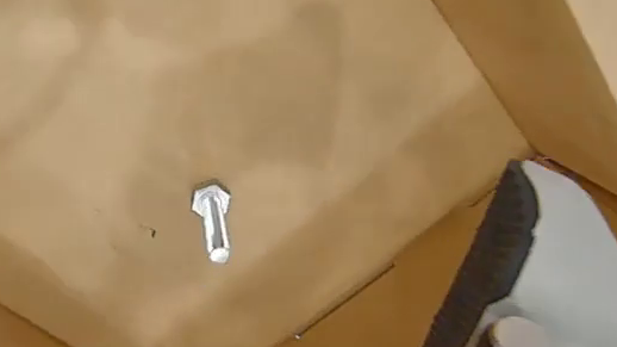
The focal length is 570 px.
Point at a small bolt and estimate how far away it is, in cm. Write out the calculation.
Pixel: (210, 220)
Edge pixels: (211, 180), (211, 262)
Size in the image = 262 - 180 = 82 px
Real size ~ 3.1 cm
Distance = focal length * real size / size in the image = 570 * 3.1 / 82 = 21.5 cm
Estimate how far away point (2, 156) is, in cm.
20.6
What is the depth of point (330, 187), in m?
0.227
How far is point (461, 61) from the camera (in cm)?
20.8
